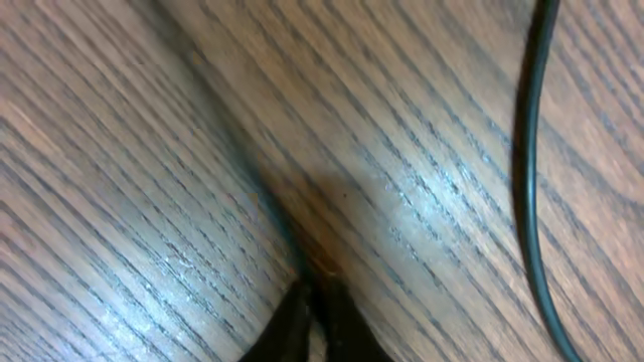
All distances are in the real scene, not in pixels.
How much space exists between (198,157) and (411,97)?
61 millimetres

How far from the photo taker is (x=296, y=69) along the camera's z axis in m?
0.087

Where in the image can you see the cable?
[528,160]

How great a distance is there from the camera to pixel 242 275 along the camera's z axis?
9.8 cm

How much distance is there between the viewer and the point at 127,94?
0.087 metres

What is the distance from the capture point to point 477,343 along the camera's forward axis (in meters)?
0.104

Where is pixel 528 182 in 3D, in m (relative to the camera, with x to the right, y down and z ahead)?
(0.059, 0.000, 0.093)

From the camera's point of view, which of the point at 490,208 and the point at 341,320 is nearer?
the point at 341,320

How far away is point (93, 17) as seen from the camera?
0.084 metres

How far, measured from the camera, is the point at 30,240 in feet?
0.307

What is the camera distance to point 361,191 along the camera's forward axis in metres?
0.094

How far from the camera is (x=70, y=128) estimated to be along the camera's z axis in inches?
3.48

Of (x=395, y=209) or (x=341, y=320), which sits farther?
(x=395, y=209)

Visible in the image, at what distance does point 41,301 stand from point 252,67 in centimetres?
9.3

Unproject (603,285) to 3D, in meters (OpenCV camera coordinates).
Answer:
(0.088, 0.033, 0.102)

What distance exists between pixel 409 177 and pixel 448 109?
0.072ft

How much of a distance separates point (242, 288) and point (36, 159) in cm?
6.7
